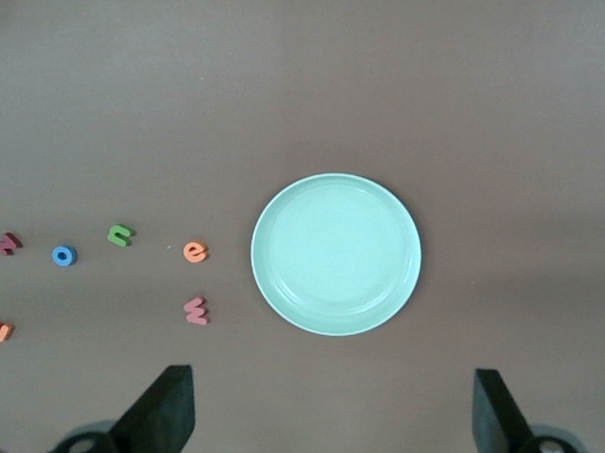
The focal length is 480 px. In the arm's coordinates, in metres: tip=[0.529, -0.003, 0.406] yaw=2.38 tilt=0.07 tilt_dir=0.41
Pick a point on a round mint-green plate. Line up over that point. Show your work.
Round mint-green plate: at (337, 241)
Where the gripper would land: (365, 196)
Offset right in the picture ≈ -0.035 m
Offset up in the picture ≈ -0.056 m
Picture right, in the arm's axes = (cos(yaw), sin(yaw)) = (cos(2.38), sin(2.38)) = (-0.724, 0.690)
Picture up, in the arm's axes = (-sin(yaw), cos(yaw)) = (-0.690, -0.724)
Move = offset right × picture right + offset up × picture up = -0.035 × (-0.724, 0.690) + (-0.056) × (-0.690, -0.724) = (0.064, 0.016) m
Goal = tip + move = (0.529, -0.003) + (0.064, 0.016) = (0.593, 0.013) m
Distance to move = √(0.064² + 0.016²) = 0.066 m
Lined up to begin with (within 0.02 m)? 0.066 ≥ 0.02, so no
